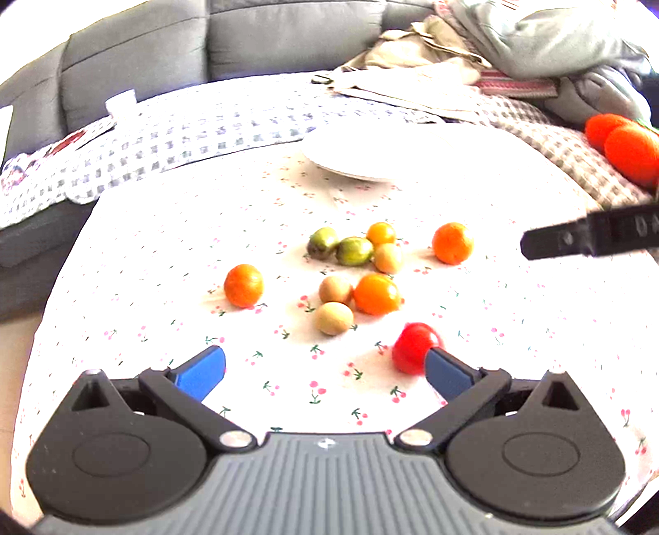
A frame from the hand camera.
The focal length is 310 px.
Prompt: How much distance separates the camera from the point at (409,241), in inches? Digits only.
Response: 12.1

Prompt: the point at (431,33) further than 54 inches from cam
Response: Nope

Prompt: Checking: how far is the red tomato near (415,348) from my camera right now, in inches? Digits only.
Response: 7.7

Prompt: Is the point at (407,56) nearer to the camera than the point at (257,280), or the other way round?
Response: point at (257,280)

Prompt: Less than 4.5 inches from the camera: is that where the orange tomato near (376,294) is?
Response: Nope

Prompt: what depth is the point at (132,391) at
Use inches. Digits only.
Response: 3.2

